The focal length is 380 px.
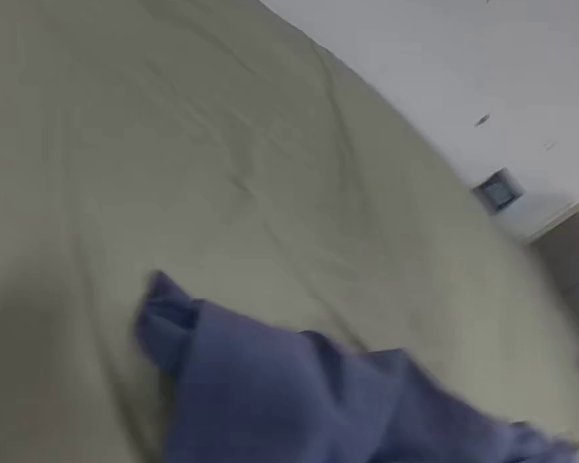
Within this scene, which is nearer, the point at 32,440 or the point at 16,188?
the point at 32,440

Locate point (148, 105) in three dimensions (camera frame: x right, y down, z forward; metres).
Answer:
(-0.108, -0.100, 0.273)

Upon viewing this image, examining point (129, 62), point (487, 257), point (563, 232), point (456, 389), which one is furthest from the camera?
point (563, 232)

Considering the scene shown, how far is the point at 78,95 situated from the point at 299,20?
2.518 feet

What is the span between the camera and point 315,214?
34.3 cm

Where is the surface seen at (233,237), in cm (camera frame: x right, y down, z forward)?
(-3.8, 0.3, 25.5)

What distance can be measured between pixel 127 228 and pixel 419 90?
1238 mm

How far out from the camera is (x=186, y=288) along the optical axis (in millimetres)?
207

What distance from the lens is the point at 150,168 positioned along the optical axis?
0.786ft

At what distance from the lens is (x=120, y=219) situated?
0.664 ft

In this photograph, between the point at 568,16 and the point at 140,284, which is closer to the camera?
the point at 140,284

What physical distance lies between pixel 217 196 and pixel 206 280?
7.2 centimetres

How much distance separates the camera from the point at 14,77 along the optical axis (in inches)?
7.92

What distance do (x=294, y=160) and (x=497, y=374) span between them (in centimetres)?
41.1

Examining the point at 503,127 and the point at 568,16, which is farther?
the point at 503,127

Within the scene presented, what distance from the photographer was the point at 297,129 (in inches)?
16.57

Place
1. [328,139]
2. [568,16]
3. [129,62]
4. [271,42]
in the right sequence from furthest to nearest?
1. [568,16]
2. [271,42]
3. [328,139]
4. [129,62]

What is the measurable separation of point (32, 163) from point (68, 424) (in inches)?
5.52

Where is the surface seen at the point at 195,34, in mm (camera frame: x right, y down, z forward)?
(-108, -229, 395)

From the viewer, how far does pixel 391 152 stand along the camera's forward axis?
0.636m

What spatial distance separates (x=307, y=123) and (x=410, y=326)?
0.860ft

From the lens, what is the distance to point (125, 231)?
0.658ft

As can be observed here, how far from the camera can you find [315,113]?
48.9cm
